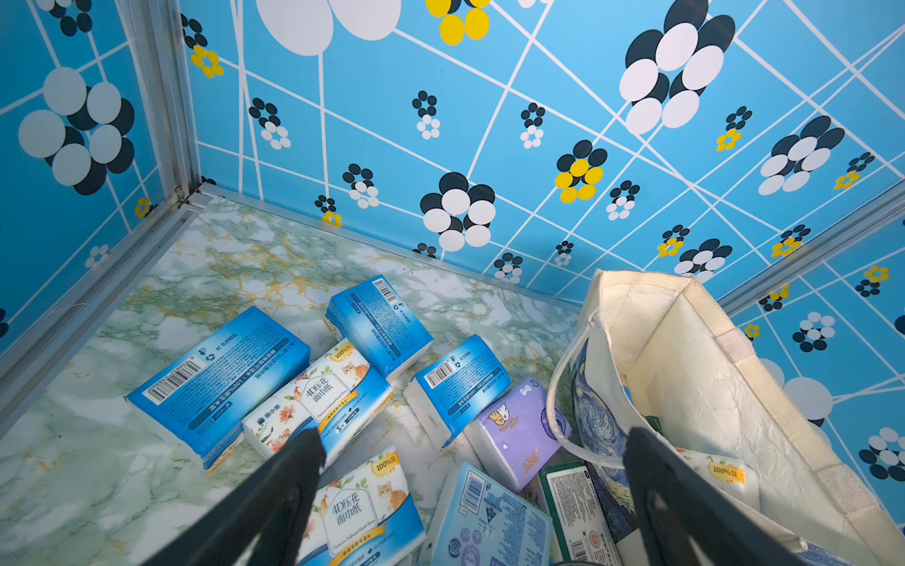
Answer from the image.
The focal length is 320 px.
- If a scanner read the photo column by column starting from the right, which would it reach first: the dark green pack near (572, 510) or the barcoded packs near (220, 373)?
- The dark green pack
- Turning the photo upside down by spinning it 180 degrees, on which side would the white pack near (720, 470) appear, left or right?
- Left
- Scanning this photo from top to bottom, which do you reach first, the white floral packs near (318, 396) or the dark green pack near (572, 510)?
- The white floral packs
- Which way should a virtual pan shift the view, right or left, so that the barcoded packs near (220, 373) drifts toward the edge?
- Right
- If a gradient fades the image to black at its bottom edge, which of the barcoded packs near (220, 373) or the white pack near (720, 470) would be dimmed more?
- The white pack
